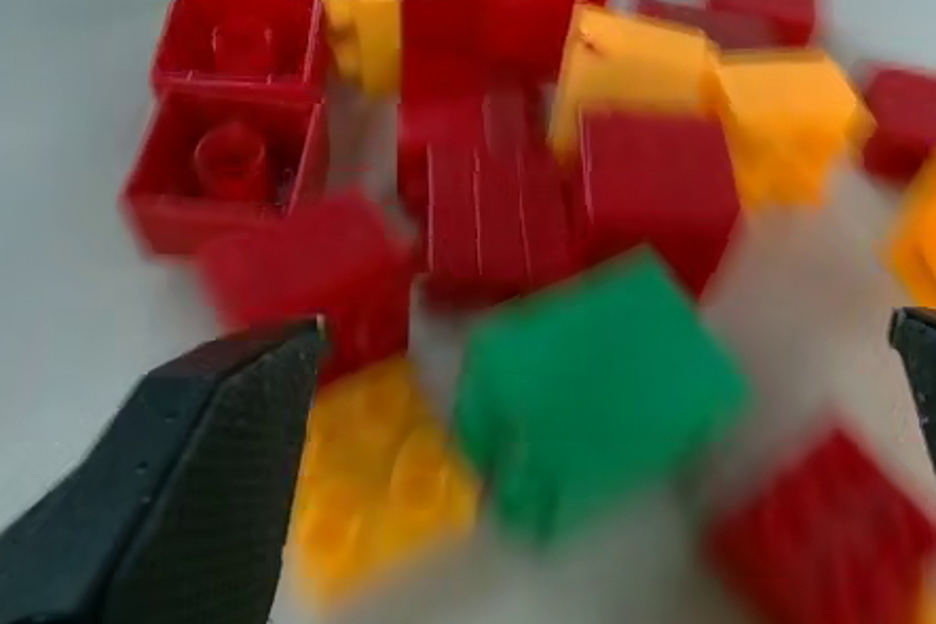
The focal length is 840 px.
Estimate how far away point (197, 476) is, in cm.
6.8
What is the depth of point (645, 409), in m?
0.14
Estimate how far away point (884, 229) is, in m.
0.21
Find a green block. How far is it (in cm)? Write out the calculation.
Pixel: (598, 383)
Opposite edges: (469, 458), (698, 322)
Size in pixels = √((698 − 469)² + (458 − 322)²) = 266 px
True size ≈ 4.6 cm
Depth = focal length × true size / size in pixels = 840 × 4.6 / 266 = 14.5 cm
